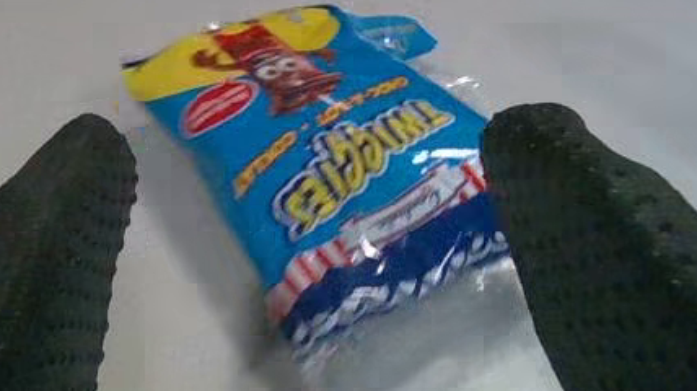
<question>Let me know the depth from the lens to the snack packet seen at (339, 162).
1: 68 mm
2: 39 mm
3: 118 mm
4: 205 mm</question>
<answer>4</answer>
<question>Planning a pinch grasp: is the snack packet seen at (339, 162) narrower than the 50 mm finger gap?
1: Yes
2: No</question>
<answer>2</answer>
